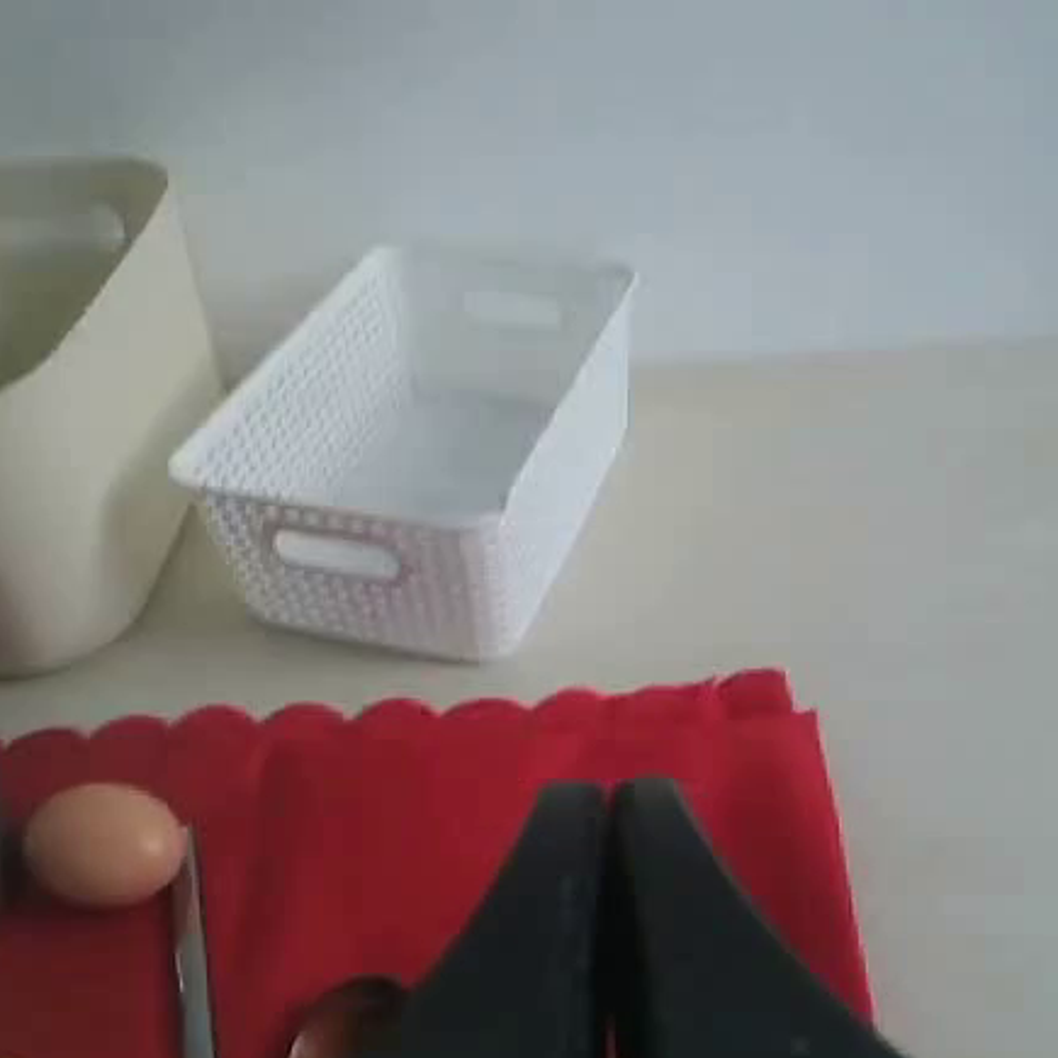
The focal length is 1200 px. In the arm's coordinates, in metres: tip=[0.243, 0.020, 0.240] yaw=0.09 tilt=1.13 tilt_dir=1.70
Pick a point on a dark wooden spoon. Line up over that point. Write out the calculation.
Dark wooden spoon: at (349, 1020)
Spot straight below the gripper: below the picture
Error right in the picture ≈ -0.093 m
Error up in the picture ≈ 0.098 m
Picture right, in the arm's axes = (cos(yaw), sin(yaw)) = (cos(0.09), sin(0.09)) = (0.996, 0.090)
Picture up, in the arm's axes = (-sin(yaw), cos(yaw)) = (-0.090, 0.996)
Move = error right · picture right + error up · picture up = -0.093 · (0.996, 0.090) + 0.098 · (-0.090, 0.996) = (-0.101, 0.089) m
Goal = tip + move = (0.243, 0.020) + (-0.101, 0.089) = (0.142, 0.109) m
Length of the move = √((-0.101)² + 0.089²) = 0.135 m
Lined up before moving (within 0.02 m)? 0.135 ≥ 0.02, so no
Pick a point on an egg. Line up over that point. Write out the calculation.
Egg: at (100, 845)
Spot straight below the gripper: below the picture
Error right in the picture ≈ -0.182 m
Error up in the picture ≈ 0.153 m
Picture right, in the arm's axes = (cos(yaw), sin(yaw)) = (cos(0.09), sin(0.09)) = (0.996, 0.090)
Picture up, in the arm's axes = (-sin(yaw), cos(yaw)) = (-0.090, 0.996)
Move = error right · picture right + error up · picture up = -0.182 · (0.996, 0.090) + 0.153 · (-0.090, 0.996) = (-0.195, 0.136) m
Goal = tip + move = (0.243, 0.020) + (-0.195, 0.136) = (0.048, 0.156) m
Length of the move = √((-0.195)² + 0.136²) = 0.238 m
Lined up before moving (within 0.02 m)? 0.238 ≥ 0.02, so no
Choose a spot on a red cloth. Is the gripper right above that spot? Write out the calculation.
Red cloth: at (356, 837)
Spot straight below the gripper: below the picture
Error right in the picture ≈ -0.103 m
Error up in the picture ≈ 0.171 m
Picture right, in the arm's axes = (cos(yaw), sin(yaw)) = (cos(0.09), sin(0.09)) = (0.996, 0.090)
Picture up, in the arm's axes = (-sin(yaw), cos(yaw)) = (-0.090, 0.996)
Move = error right · picture right + error up · picture up = -0.103 · (0.996, 0.090) + 0.171 · (-0.090, 0.996) = (-0.118, 0.161) m
Goal = tip + move = (0.243, 0.020) + (-0.118, 0.161) = (0.125, 0.181) m
Length of the move = √((-0.118)² + 0.161²) = 0.200 m
Lined up (within 0.02 m)? 0.200 ≥ 0.02, so no
